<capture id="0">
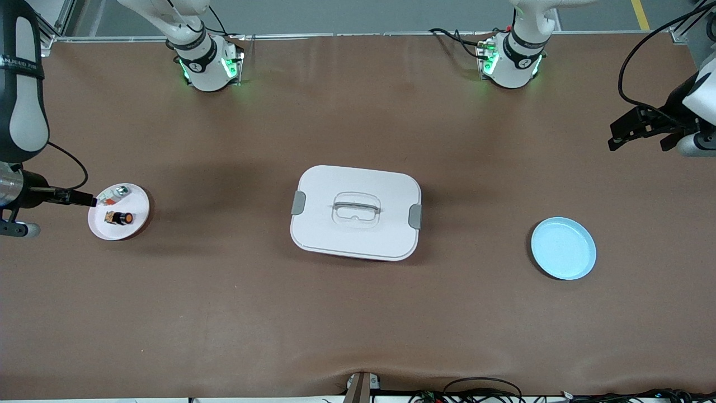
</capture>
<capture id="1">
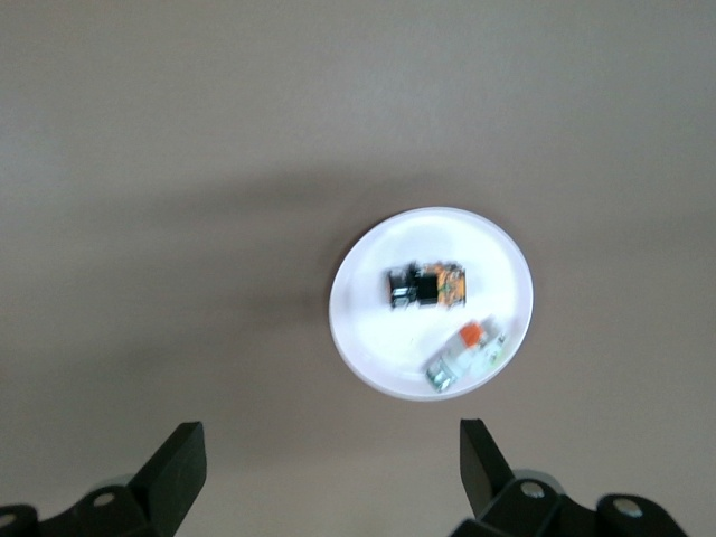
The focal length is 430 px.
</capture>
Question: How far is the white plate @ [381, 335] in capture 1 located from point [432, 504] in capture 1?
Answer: 21.8 centimetres

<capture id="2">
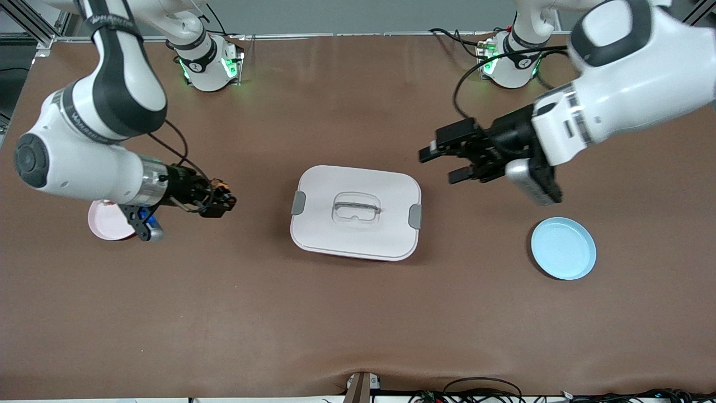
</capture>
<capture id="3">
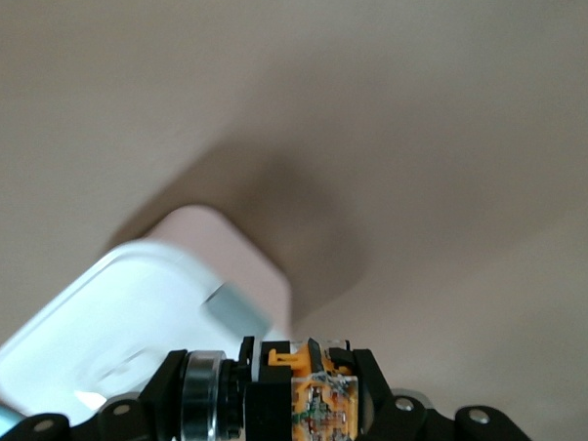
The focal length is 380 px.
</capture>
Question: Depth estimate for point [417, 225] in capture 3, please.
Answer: 45.5 centimetres

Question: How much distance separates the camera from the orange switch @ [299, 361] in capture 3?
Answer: 14.1 centimetres

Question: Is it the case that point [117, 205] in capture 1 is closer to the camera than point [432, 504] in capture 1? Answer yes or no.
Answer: yes

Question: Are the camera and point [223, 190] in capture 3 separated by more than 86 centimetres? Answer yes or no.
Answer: no

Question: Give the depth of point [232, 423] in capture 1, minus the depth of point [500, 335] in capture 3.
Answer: -8.5 centimetres

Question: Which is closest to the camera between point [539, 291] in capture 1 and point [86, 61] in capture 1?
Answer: point [86, 61] in capture 1

